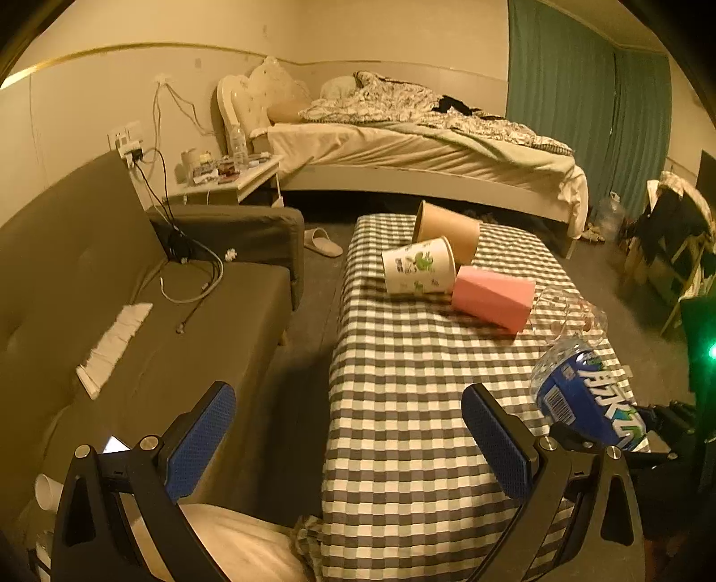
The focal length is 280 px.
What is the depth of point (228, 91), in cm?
97.9
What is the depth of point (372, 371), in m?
0.261
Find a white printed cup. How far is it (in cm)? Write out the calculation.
Pixel: (419, 267)
Edges: (384, 272), (454, 263)
Apparent size = √((454 - 384)² + (272 - 263)²) = 71 px
Real size ≈ 8.1 cm
Distance = focal length × real size / apparent size = 280 × 8.1 / 71 = 31.9 cm
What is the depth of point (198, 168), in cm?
86.6
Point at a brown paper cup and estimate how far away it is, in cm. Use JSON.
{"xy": [433, 223], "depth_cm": 34.2}
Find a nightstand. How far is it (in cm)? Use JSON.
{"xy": [217, 193], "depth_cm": 85.3}
